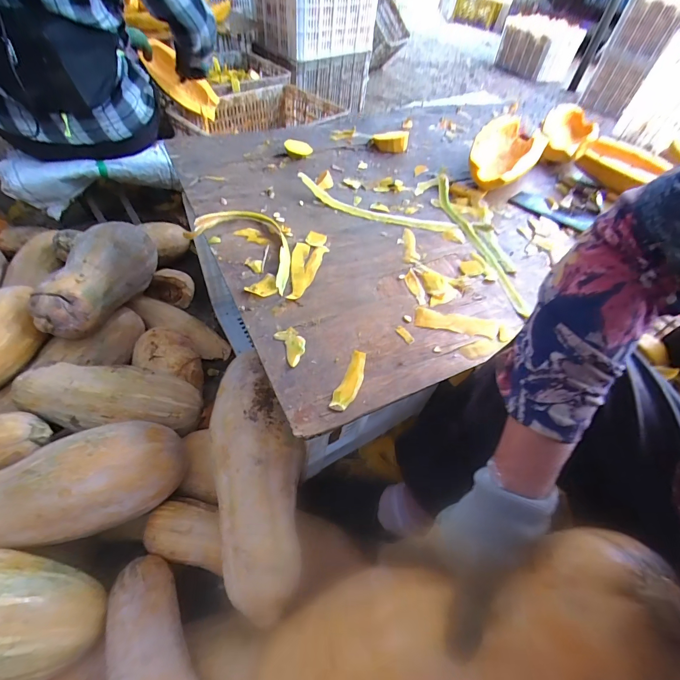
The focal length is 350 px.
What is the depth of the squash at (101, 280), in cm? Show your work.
Edge pixels: (35, 326), (149, 236)
Real size ~ 29.8 cm
Size in the image = sqrt((149 - 35)**2 + (326 - 236)**2) = 145 px
Depth = focal length * real size / size in the image = 350 * 29.8 / 145 = 71.9 cm
